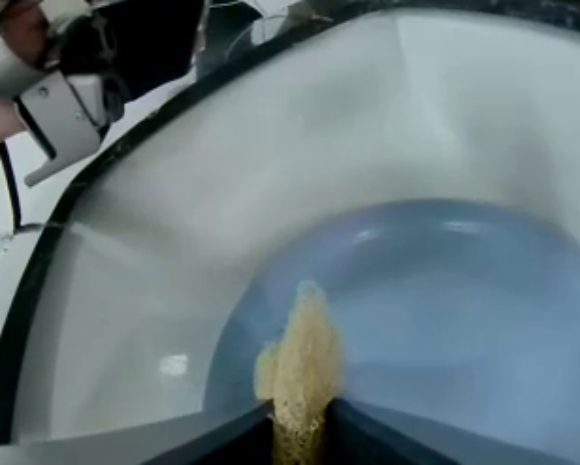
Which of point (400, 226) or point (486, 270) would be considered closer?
point (486, 270)

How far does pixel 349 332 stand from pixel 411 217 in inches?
3.65

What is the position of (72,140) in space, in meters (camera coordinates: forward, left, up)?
(0.132, 0.117, 0.052)

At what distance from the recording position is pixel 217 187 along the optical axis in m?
0.233

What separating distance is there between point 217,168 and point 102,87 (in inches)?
4.51

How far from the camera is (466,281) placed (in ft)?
0.541

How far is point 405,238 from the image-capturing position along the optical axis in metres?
0.191

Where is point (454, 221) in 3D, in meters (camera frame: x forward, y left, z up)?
(0.183, -0.116, 0.010)

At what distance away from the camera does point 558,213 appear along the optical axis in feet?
0.479

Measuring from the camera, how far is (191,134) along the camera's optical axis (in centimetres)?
22.5

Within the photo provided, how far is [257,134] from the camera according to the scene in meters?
0.232

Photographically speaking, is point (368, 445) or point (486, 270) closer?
point (368, 445)

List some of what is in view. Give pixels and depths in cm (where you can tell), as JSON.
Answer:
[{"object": "plate", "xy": [509, 332]}, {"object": "sponge", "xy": [306, 368], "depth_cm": 9.5}]

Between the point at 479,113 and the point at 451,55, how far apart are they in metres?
0.050

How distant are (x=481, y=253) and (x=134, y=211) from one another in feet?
0.858

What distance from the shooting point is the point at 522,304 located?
0.468ft

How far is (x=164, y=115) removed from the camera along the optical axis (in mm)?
216

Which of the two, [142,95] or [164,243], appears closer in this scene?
[142,95]
